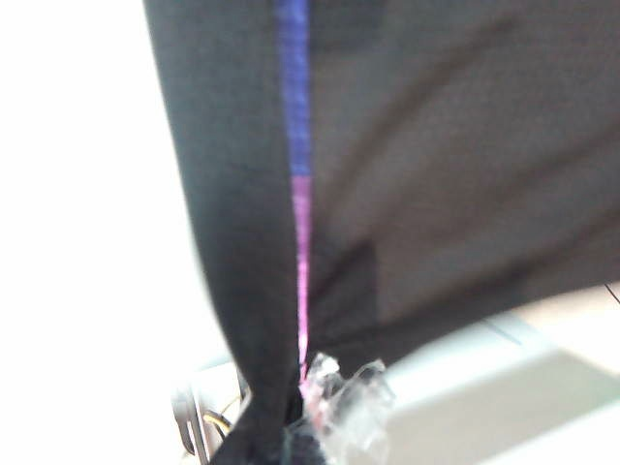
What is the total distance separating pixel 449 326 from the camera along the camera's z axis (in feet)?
0.566
